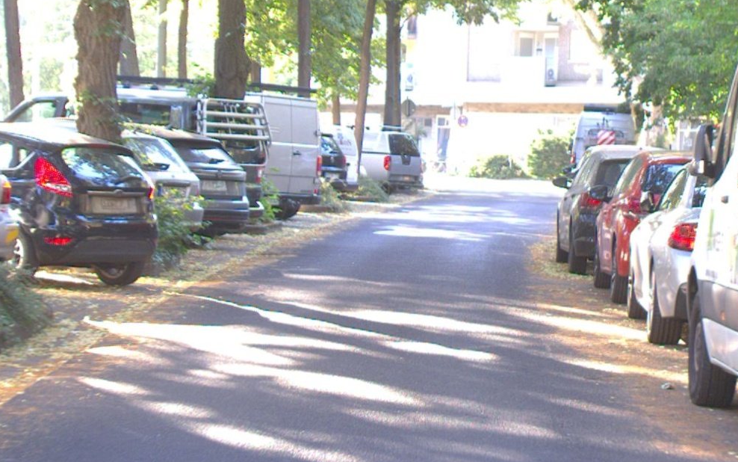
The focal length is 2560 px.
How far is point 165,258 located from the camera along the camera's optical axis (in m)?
24.0

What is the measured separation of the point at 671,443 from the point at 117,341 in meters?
6.27

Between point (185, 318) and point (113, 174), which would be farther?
point (113, 174)

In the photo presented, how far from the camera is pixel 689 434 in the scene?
13.5 metres

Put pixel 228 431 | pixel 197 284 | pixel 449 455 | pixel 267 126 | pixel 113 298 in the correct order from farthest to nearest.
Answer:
pixel 267 126 → pixel 197 284 → pixel 113 298 → pixel 228 431 → pixel 449 455

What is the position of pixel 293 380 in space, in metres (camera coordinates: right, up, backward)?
(-0.47, -0.91, -15.74)

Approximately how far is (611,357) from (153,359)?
133 inches

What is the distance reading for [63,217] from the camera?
23.3 metres

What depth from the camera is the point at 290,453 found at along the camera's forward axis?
12224 millimetres

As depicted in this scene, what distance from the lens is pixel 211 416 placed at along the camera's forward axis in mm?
13769

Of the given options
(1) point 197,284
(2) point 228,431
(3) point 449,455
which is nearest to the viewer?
(3) point 449,455

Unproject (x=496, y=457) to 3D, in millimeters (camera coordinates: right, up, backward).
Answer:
(604, -1068, -12173)

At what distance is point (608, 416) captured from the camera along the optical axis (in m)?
14.3

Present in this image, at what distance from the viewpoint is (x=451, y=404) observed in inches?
585

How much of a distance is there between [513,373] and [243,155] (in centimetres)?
1703

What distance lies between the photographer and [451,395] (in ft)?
49.5

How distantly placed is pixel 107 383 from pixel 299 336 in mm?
4018

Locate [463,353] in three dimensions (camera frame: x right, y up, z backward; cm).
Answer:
(66, -86, -1802)

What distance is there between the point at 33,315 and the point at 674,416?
5120 mm

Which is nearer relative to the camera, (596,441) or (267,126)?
(596,441)

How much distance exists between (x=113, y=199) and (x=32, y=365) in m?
7.21

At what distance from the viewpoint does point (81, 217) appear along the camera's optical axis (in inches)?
917

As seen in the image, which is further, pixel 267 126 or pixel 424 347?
pixel 267 126
